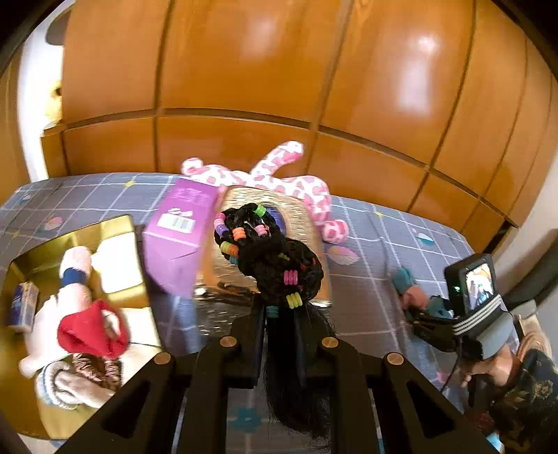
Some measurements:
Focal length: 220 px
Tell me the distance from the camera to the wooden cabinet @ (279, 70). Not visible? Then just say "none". It's roughly 343 mm from the lens.
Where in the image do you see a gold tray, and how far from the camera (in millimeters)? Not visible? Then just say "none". (115, 227), 260 mm
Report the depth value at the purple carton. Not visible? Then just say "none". About 195 mm.
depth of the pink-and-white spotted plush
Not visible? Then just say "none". It's 283 mm away.
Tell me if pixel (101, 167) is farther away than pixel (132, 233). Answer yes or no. yes
